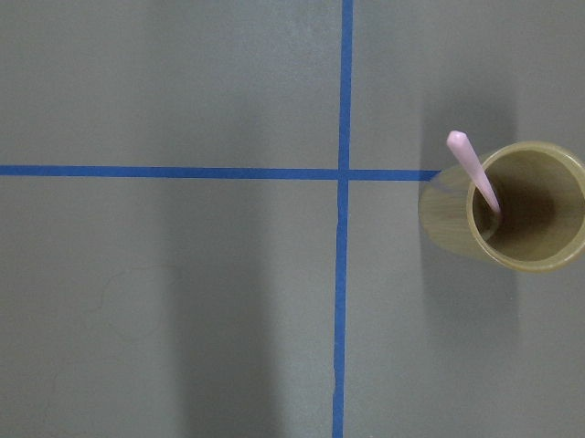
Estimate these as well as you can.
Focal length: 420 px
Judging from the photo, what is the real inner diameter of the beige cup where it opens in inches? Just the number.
2.9
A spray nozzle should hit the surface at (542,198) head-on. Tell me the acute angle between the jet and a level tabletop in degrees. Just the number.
0
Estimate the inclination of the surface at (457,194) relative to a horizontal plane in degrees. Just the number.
90
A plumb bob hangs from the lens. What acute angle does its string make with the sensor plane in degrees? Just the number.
87
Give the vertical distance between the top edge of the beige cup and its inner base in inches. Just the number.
4.8
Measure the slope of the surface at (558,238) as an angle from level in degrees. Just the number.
90
